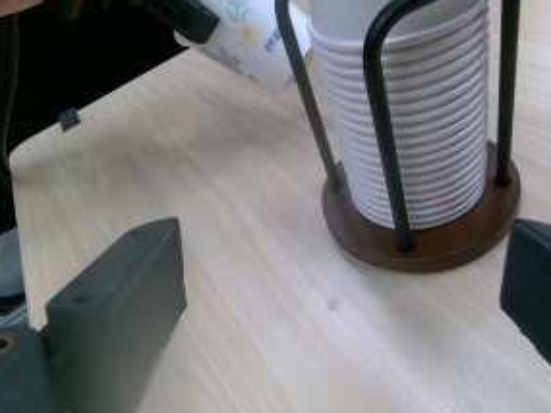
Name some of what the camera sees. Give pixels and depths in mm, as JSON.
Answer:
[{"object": "holder", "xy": [424, 238], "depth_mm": 202}, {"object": "held cup", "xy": [250, 41], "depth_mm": 264}]

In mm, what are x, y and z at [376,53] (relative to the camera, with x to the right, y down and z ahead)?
(32, -49, 132)

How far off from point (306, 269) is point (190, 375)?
79 mm

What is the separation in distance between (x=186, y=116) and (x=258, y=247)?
19.8 cm

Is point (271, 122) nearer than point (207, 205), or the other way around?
point (207, 205)

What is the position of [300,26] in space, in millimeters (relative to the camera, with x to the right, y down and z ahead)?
(17, -116, 271)

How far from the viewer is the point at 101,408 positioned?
6.9 centimetres

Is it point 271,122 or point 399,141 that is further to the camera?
point 271,122

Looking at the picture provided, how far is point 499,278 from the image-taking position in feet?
0.615

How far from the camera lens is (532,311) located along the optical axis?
0.275 ft

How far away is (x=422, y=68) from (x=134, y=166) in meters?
0.277

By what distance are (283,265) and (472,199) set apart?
106 millimetres

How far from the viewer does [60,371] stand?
0.067 meters

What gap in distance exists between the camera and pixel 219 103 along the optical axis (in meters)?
0.398

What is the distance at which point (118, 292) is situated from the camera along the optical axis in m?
0.069

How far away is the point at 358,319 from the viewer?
198mm

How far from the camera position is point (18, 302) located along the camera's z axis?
1257mm

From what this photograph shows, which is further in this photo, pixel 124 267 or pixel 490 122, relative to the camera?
pixel 490 122
